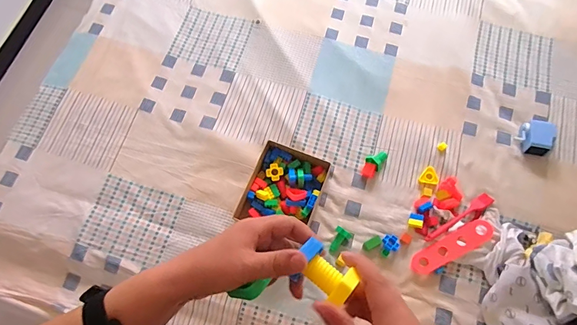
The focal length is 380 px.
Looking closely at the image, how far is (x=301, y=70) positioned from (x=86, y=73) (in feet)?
1.97

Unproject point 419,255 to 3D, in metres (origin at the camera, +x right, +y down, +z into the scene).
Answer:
(0.305, 0.216, 0.884)

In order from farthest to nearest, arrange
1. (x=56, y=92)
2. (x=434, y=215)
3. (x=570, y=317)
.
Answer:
(x=56, y=92)
(x=434, y=215)
(x=570, y=317)

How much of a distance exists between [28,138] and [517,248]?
4.077 ft

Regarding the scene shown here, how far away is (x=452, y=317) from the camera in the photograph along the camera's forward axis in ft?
2.77

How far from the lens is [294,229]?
0.37m

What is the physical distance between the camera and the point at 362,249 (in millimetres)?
893

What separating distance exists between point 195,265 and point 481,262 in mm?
752

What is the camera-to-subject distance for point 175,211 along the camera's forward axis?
3.057 feet

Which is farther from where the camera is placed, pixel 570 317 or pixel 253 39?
pixel 253 39

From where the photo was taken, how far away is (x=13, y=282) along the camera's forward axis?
0.93 meters

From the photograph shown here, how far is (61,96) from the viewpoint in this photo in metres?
1.04

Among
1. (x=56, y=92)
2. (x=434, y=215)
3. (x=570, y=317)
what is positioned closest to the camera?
(x=570, y=317)

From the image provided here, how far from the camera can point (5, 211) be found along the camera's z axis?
0.95 meters

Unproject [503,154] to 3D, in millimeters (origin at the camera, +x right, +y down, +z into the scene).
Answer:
(554, -21, 979)

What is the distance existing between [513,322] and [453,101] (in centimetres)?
54.6

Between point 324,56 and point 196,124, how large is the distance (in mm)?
404

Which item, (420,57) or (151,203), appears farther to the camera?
(420,57)

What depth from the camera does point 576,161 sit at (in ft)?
3.16

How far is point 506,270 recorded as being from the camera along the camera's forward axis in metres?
0.82

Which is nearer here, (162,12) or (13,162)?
(13,162)

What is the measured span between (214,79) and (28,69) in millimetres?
1175

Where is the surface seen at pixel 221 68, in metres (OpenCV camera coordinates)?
(-0.189, -0.267, 1.072)
